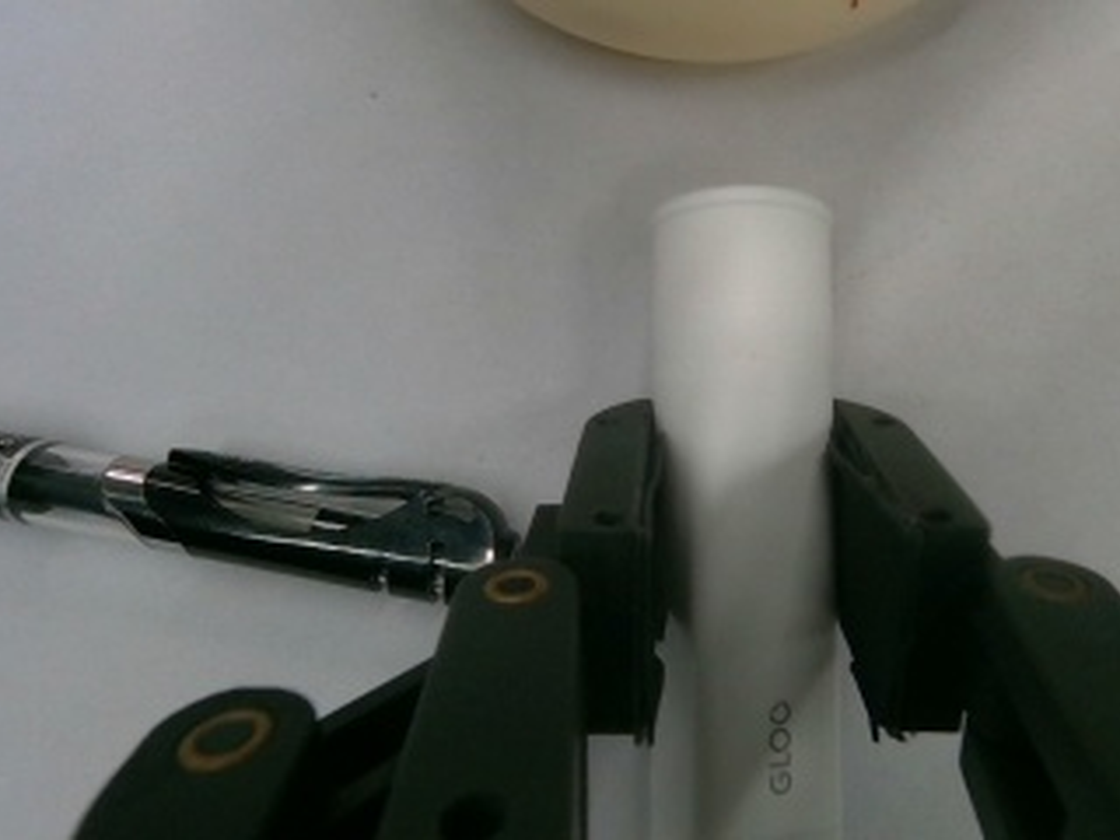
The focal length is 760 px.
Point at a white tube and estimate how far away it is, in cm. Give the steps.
Location: (743, 271)
Opposite edges: (670, 512), (827, 512)
Span in pixels = 827 − 670 = 157 px
Real span ≈ 1.7 cm
Distance from the camera = focal length × real span / span in pixels = 760 × 1.7 / 157 = 8.2 cm
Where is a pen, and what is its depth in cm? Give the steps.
Location: (393, 533)
Opposite edges: (205, 554), (218, 457)
Span in pixels = √((218 − 205)² + (554 − 457)²) = 98 px
Real span ≈ 1.3 cm
Distance from the camera = focal length × real span / span in pixels = 760 × 1.3 / 98 = 10.1 cm
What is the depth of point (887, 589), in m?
0.072
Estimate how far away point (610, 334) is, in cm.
11.4
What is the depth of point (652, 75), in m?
0.119
